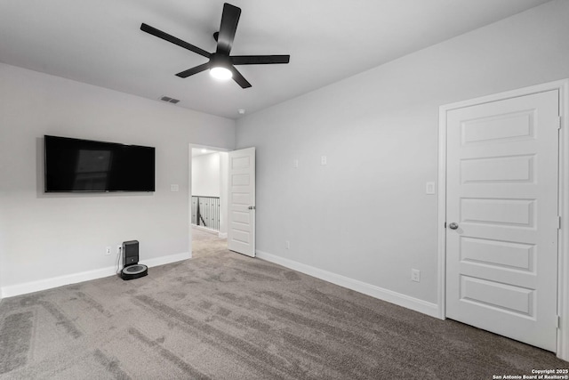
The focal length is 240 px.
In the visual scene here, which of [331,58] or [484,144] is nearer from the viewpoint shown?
[484,144]

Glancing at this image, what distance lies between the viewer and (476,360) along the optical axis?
1.84m

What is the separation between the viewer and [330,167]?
11.2 ft

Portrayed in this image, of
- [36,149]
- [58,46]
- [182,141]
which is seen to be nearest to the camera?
[58,46]

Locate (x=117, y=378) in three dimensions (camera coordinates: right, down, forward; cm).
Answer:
(-116, 131, 165)

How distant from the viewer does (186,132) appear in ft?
14.5

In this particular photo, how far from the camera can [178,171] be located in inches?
170

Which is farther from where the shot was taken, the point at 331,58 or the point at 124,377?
the point at 331,58

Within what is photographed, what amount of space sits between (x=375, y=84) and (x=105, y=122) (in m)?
3.86

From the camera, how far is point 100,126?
3.50 m

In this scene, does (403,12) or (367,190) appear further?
(367,190)

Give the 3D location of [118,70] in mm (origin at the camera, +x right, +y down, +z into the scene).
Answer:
(-2091, -1502, 2994)

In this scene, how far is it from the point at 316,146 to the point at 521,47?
7.40 ft

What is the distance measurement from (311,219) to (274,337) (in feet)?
6.07

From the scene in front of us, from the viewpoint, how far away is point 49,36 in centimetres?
232

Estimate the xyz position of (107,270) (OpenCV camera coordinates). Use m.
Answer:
(-2.65, 1.21, 3.54)

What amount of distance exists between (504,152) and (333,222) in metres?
1.94

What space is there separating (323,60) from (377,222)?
2037 mm

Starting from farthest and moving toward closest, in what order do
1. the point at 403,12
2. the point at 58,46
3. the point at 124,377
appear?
the point at 58,46
the point at 403,12
the point at 124,377

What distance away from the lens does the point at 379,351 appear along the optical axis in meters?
1.94

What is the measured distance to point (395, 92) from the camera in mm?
2773

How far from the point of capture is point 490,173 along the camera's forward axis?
85.6 inches

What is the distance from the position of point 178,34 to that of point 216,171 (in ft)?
17.7
